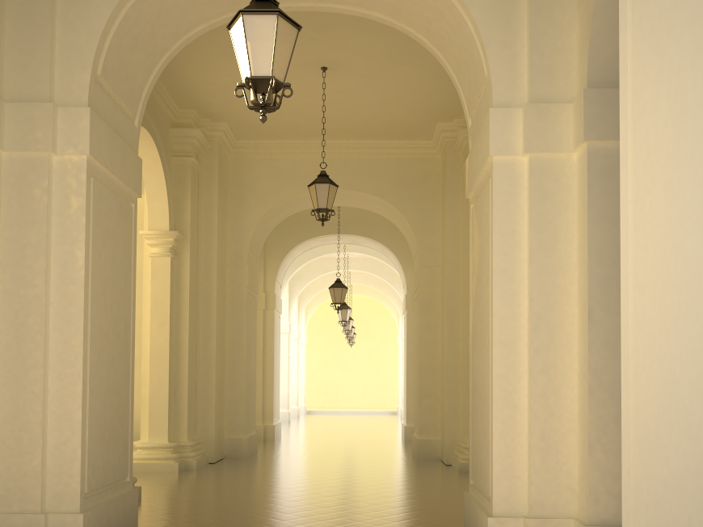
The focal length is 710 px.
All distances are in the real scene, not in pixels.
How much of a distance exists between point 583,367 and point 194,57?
822cm

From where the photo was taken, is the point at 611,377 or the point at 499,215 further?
the point at 499,215

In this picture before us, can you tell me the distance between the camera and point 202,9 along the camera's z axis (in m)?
7.75

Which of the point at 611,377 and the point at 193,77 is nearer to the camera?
the point at 611,377

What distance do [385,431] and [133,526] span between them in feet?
52.9

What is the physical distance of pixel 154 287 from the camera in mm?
12750

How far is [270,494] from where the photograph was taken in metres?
9.60

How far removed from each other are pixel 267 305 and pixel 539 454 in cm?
1397

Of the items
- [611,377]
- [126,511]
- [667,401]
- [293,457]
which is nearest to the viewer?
[667,401]

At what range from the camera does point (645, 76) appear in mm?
2951

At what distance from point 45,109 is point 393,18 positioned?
3678 millimetres

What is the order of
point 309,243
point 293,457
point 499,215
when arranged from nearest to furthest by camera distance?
point 499,215 < point 293,457 < point 309,243

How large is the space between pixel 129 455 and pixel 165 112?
7.51 metres

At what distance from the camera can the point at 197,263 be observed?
1375 centimetres

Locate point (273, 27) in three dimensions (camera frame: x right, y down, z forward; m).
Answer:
(-0.50, -1.49, 4.79)

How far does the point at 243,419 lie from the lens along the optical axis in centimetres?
1441

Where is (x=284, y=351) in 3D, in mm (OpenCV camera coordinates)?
(-2664, 3501, 28096)

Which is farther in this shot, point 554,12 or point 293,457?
point 293,457

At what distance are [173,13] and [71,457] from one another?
14.7 ft

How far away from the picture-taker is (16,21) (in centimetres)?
660

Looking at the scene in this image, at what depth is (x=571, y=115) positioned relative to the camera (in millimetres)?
6324

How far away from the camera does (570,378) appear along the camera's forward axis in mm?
5974

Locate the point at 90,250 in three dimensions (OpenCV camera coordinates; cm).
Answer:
(-237, -11, 650)
